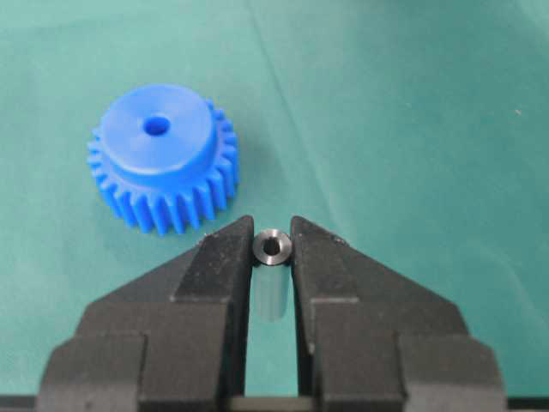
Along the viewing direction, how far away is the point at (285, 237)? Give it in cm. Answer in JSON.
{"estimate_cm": 15}
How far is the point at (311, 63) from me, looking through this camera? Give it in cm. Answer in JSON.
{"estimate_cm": 37}
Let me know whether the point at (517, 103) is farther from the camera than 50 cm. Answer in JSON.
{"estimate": false}
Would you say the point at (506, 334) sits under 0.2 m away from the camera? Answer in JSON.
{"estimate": false}
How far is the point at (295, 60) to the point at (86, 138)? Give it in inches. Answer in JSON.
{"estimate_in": 6}
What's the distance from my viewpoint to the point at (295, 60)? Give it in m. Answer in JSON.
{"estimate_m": 0.37}
